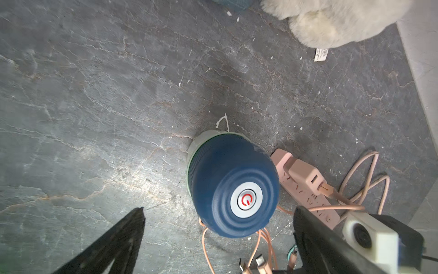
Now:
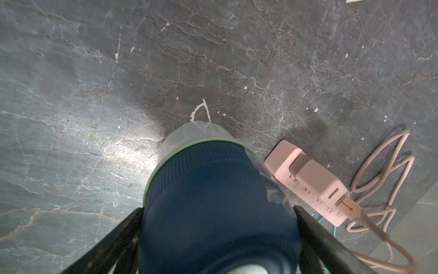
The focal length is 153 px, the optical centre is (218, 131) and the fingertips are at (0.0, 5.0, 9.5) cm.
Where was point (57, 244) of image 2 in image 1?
[112, 212]
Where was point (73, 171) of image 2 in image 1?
[138, 154]
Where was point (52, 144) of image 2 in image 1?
[132, 134]
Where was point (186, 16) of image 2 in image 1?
[219, 65]
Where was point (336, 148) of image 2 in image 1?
[320, 161]
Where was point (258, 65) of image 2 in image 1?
[260, 95]
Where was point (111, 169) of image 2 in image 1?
[161, 156]
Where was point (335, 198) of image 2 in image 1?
[316, 184]
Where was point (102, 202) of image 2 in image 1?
[150, 181]
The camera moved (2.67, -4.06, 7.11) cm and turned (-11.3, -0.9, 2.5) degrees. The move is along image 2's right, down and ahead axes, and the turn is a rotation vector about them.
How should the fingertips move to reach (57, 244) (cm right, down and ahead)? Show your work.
Match in image 1: (112, 212)
Lens distortion: small
With the camera's turn undone = (112, 212) rotated by (11.3, 0.9, -2.5) degrees = (126, 180)
Parallax in x = 126 - 57 = 69 px
Pixels from centre = 126 - 218 = -92 px
Depth = (focal length * move right - pixels from centre * move ahead) / parallax = (153 * 2.67 - (-92) * 7.11) / 69 = (408.51 - (-654.12)) / 69 = 1062.63 / 69 = 15.4 cm
Right of the camera: about -16.2 cm
Down from the camera: about 10.7 cm
From the fingertips = (right, down, depth) - fingertips = (-16.2, 10.7, 15.4) - (0.0, 5.0, 9.5) = (-16.2, 5.7, 5.9) cm
If I closed now, would that point be between the fingertips? no
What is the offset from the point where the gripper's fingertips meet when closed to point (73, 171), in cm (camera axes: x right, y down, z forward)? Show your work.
Match in image 1: (138, 154)
Lens distortion: small
With the camera's turn undone = (138, 154) rotated by (11.3, 0.9, -2.5) degrees = (142, 127)
Parallax in x = 142 - 73 = 69 px
Pixels from centre = 142 - 218 = -76 px
Depth = (focal length * move right - pixels from centre * move ahead) / parallax = (153 * 2.67 - (-76) * 7.11) / 69 = (408.51 - (-540.36)) / 69 = 948.87 / 69 = 13.8 cm
Right of the camera: about -13.1 cm
Down from the camera: about 3.4 cm
From the fingertips = (right, down, depth) - fingertips = (-13.1, 3.4, 13.8) - (0.0, 5.0, 9.5) = (-13.1, -1.6, 4.3) cm
If I closed now, would that point be between the fingertips? no
